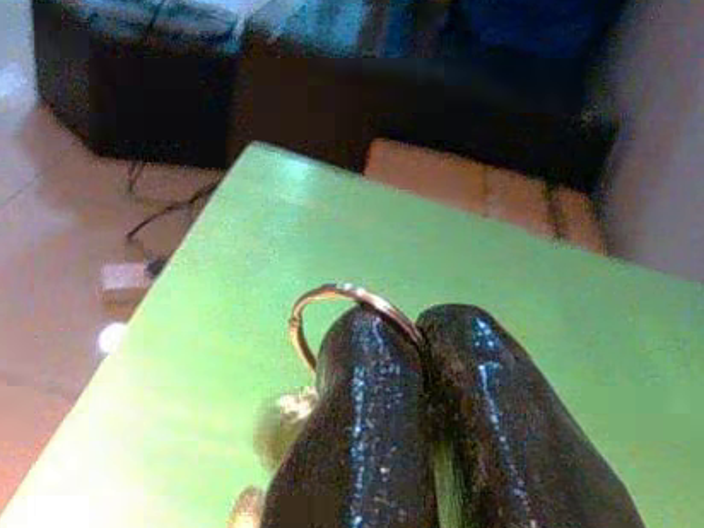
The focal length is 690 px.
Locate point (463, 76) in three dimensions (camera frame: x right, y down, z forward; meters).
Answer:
(0.146, -0.244, 0.915)

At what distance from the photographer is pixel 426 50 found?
968mm

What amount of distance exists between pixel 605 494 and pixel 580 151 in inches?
35.92

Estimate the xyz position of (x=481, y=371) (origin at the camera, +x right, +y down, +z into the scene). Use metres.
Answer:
(0.014, 0.012, 0.076)

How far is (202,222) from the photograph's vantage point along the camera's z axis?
0.49 metres

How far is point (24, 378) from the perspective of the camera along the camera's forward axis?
3.306ft

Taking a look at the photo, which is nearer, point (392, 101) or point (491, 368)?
point (491, 368)

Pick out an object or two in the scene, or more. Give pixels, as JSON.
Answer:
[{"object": "thin metal ring", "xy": [340, 306]}, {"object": "pale charm", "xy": [275, 416]}]

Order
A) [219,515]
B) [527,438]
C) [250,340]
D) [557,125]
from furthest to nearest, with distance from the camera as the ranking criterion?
[557,125] → [250,340] → [219,515] → [527,438]

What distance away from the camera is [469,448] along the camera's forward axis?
0.07 meters

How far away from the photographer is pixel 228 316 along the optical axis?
0.42 meters

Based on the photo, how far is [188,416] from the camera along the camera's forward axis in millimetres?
352

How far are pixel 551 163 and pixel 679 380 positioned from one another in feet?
1.64

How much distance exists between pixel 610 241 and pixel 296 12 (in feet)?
1.73

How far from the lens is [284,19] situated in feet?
3.11

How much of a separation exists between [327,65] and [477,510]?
89.0cm

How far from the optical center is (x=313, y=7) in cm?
101.5

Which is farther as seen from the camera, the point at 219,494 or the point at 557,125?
the point at 557,125
